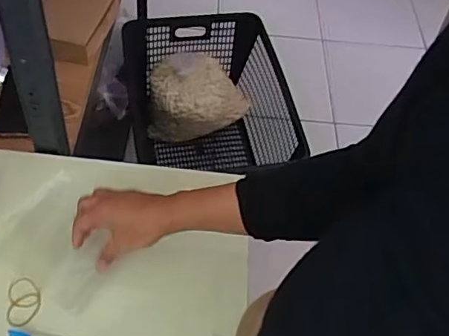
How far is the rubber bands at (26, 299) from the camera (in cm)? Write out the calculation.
Edge pixels: (24, 277), (24, 327)
Physical size ≈ 6.0 cm
Apparent size = 327 - 277 = 50 px
Focal length ≈ 540 px
Distance = focal length · physical size / apparent size = 540 · 6.0 / 50 = 64.8 cm
